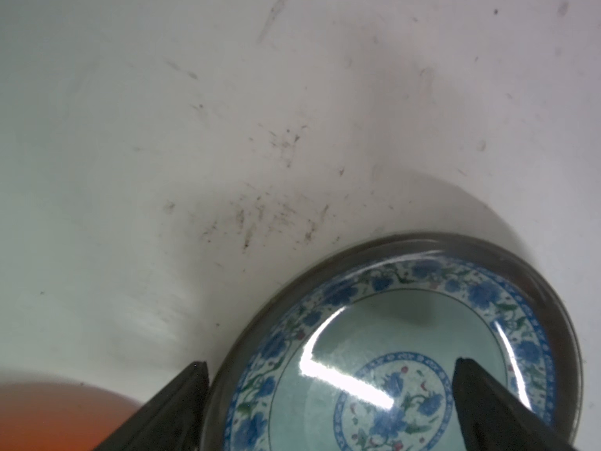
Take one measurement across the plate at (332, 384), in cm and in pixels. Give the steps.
True size ≈ 13.4 cm
Edge pixels: (233, 348), (577, 348)
Apparent size = 577 - 233 = 344 px
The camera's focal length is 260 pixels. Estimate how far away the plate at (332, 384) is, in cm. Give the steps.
Distance = focal length · true size / apparent size = 260 · 13.4 / 344 = 10.1 cm
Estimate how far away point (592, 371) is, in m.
0.13
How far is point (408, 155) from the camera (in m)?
0.10
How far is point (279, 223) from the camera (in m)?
0.10
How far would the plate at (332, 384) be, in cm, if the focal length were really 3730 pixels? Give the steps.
Distance = focal length · true size / apparent size = 3730 · 13.4 / 344 = 145.3 cm
